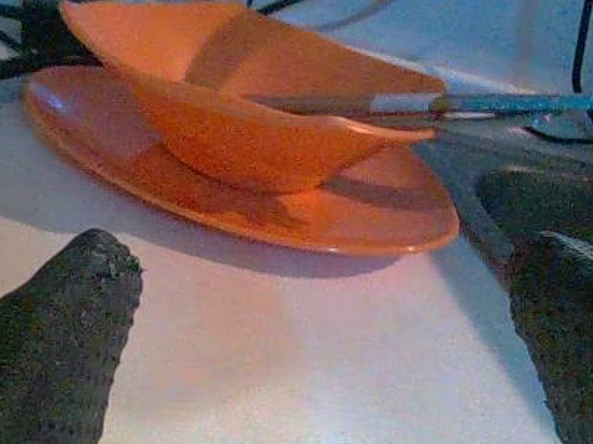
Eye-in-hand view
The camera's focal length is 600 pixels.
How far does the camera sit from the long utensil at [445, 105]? Roughly 27.4 centimeters.
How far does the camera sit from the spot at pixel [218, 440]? Roughly 17.3 centimeters.
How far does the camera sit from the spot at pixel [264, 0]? Roughly 46.2 centimeters.
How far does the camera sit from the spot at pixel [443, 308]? Roughly 27.2 centimeters.
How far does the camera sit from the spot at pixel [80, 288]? Roughly 8.2 centimeters.
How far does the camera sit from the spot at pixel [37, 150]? Roughly 28.2 centimeters.
